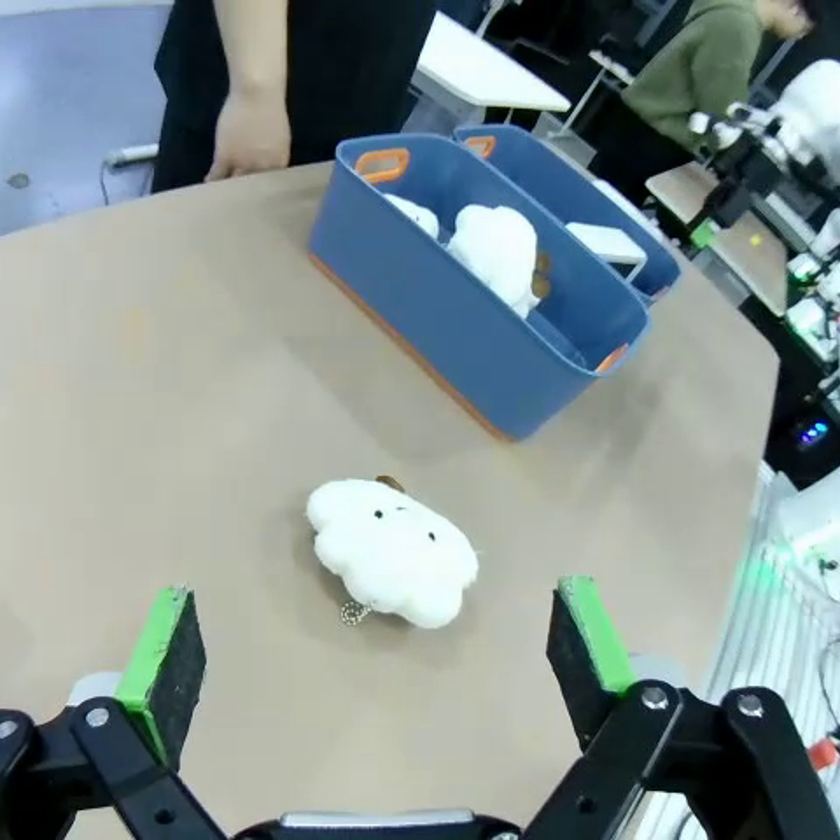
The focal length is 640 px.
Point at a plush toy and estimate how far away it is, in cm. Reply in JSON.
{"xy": [394, 552], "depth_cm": 32.6}
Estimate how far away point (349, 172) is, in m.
0.459
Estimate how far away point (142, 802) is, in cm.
7.3
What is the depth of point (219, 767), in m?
0.265
